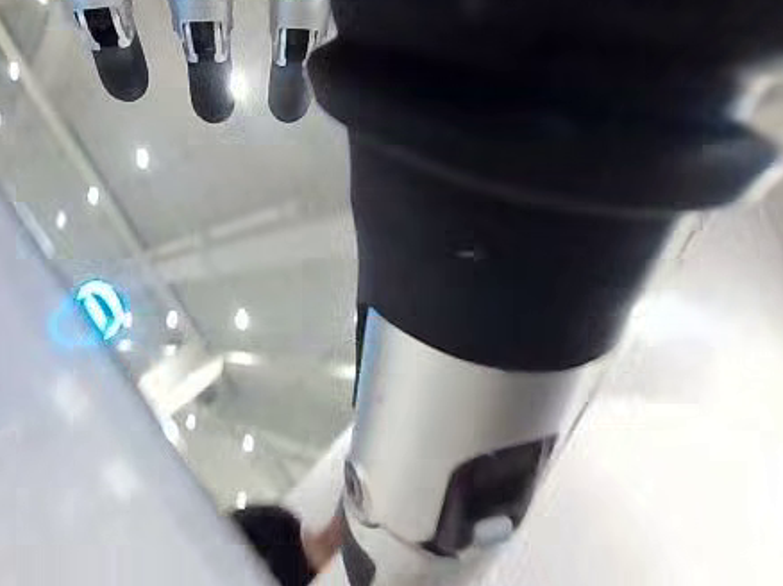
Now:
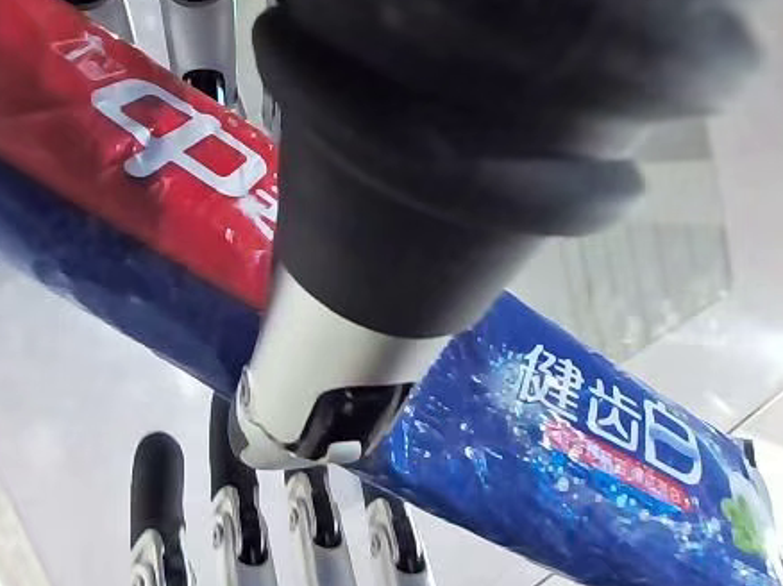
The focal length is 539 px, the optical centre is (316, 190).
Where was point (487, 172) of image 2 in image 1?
on the gripper
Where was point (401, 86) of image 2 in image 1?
on the gripper
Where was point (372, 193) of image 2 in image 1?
on the gripper
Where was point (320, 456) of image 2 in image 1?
on the gripper
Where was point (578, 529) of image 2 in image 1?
out of view
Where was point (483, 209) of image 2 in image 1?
on the gripper
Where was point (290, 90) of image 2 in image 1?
on the gripper
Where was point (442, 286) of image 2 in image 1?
on the gripper
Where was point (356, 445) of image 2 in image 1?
on the gripper
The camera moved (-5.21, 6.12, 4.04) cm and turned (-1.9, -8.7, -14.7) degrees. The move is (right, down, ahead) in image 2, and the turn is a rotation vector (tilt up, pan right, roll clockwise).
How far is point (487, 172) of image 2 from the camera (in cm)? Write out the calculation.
In image 1: it moves with the camera, so can't triangulate
Estimated depth ≈ 5.4 cm
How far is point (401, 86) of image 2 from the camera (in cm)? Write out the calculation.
In image 1: it moves with the camera, so can't triangulate
Estimated depth ≈ 5.1 cm
